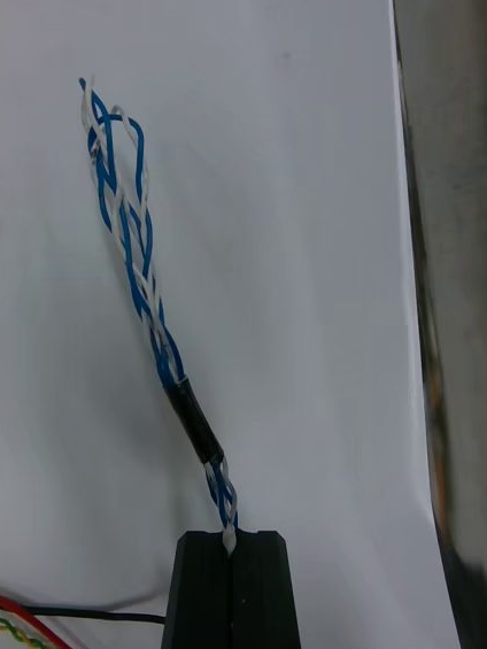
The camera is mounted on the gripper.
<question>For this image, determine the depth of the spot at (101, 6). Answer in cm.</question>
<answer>about 9.8 centimetres</answer>
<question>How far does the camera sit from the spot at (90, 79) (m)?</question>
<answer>about 0.101 metres</answer>
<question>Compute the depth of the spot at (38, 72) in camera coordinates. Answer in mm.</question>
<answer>about 99 millimetres</answer>
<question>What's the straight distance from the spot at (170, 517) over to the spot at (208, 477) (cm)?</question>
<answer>about 1.8 centimetres</answer>
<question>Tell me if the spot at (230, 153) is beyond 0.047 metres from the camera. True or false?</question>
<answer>true</answer>
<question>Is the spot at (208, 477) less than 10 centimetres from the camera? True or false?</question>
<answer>false</answer>
